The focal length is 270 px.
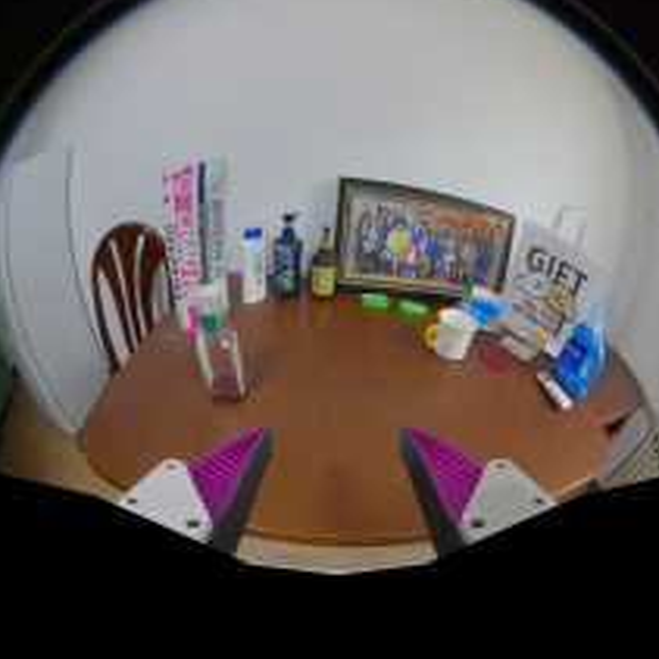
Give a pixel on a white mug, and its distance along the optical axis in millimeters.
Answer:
(454,332), 506 millimeters

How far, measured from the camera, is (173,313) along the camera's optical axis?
2.057 ft

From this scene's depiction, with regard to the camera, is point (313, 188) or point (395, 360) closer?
point (395, 360)

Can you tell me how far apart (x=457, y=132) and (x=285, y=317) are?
684 mm

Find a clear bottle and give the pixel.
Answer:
(220, 348)

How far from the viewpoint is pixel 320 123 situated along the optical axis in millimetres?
560

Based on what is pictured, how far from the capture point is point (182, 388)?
42.7 centimetres

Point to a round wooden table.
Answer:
(332, 401)

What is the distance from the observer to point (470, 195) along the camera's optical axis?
0.65m

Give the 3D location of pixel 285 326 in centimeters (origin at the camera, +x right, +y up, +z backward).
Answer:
(-9.9, 0.7, -61.1)

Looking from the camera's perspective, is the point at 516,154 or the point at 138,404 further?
the point at 516,154

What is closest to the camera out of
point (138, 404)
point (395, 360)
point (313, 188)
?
point (138, 404)

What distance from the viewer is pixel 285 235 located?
64.0 centimetres

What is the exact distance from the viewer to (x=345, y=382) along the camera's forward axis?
0.48m

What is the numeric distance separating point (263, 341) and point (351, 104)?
639mm

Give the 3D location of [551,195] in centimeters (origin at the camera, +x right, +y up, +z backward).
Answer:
(73.5, 44.9, -58.2)

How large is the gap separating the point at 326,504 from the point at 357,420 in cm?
14.9

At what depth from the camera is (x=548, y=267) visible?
0.53 meters

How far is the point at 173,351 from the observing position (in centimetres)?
50.9

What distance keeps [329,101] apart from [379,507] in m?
0.85

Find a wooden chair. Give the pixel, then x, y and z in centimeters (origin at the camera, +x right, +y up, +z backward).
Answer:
(129, 285), at (-59.8, 12.7, -64.1)
